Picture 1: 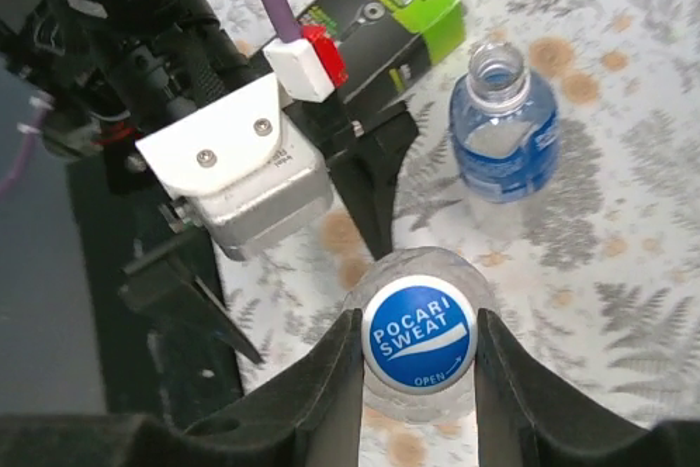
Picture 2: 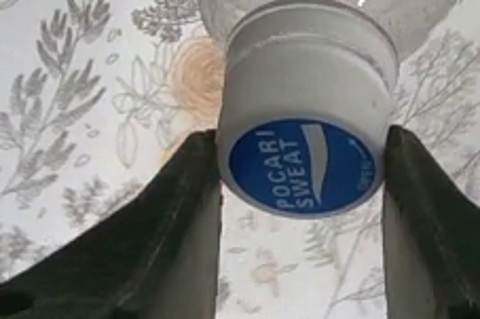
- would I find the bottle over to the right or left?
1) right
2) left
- 1)
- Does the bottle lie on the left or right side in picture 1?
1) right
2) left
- 1)
